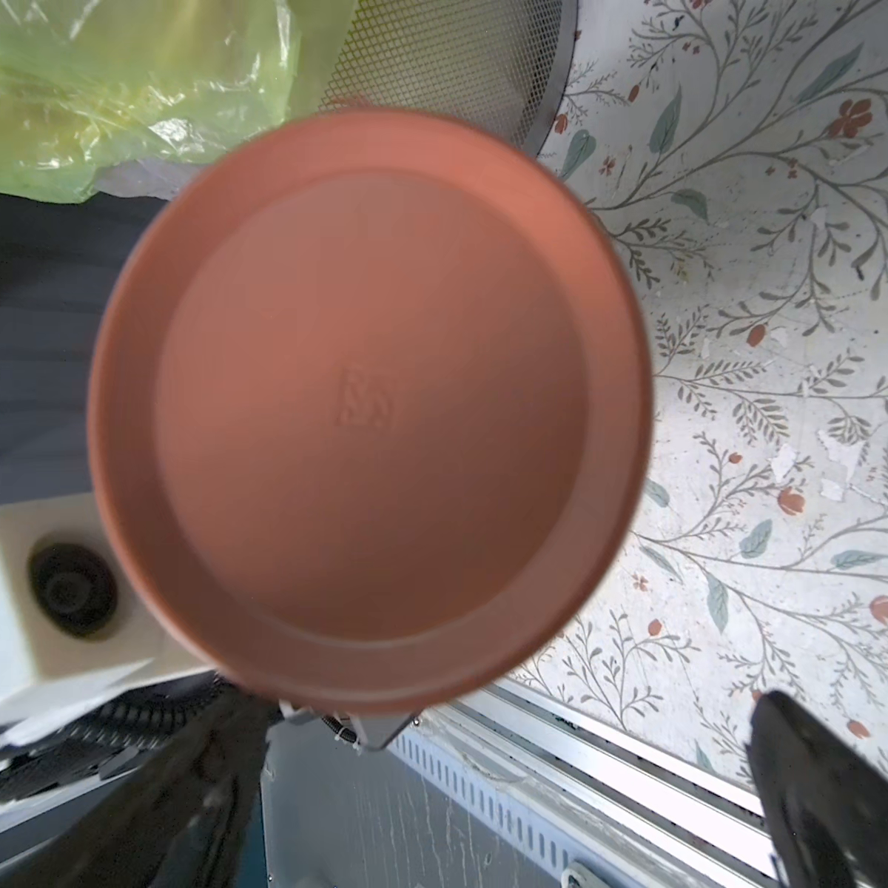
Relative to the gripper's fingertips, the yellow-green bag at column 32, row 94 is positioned 0.17 metres left, 0.11 metres up and 0.15 metres forward.
